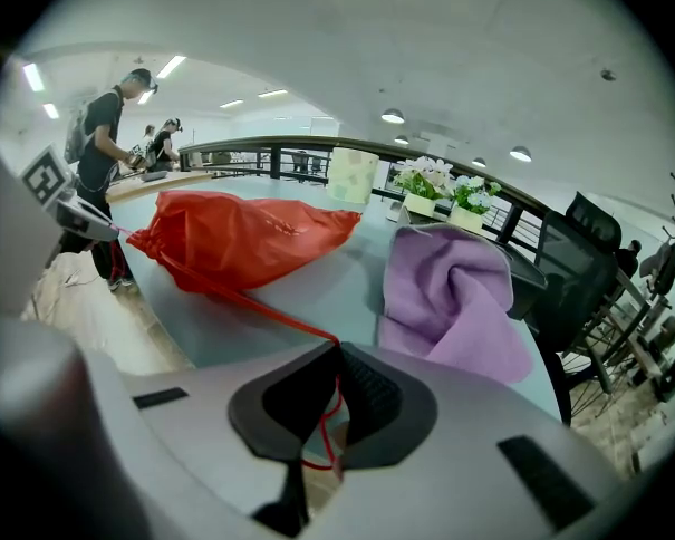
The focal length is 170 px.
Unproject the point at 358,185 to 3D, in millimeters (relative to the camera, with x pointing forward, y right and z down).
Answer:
(547, 74, -297)

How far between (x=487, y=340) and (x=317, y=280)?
0.595ft

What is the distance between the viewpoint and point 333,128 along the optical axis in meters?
4.043

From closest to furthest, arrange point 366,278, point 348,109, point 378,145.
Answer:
point 366,278 → point 378,145 → point 348,109

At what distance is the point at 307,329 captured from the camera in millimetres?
149

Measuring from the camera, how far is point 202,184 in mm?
600

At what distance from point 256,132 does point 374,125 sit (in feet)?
12.814

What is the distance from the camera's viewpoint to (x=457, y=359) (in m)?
0.108

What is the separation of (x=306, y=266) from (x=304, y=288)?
44mm

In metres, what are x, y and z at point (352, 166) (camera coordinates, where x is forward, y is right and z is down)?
(0.510, 0.048, -0.350)

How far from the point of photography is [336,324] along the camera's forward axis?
0.154m

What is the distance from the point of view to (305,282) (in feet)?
0.637

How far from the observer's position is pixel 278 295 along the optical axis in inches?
6.74

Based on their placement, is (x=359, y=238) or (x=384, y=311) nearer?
(x=384, y=311)

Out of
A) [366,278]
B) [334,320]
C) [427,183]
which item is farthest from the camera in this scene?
[427,183]

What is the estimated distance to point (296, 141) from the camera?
778 millimetres

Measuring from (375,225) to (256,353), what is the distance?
1.223ft

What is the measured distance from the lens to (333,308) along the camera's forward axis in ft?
0.554

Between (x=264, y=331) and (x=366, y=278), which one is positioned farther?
(x=366, y=278)

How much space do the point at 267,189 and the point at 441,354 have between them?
0.716 m

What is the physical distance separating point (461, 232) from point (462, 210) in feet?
1.169

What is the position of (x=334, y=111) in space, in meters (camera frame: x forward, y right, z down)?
(3.117, -0.103, -3.870)
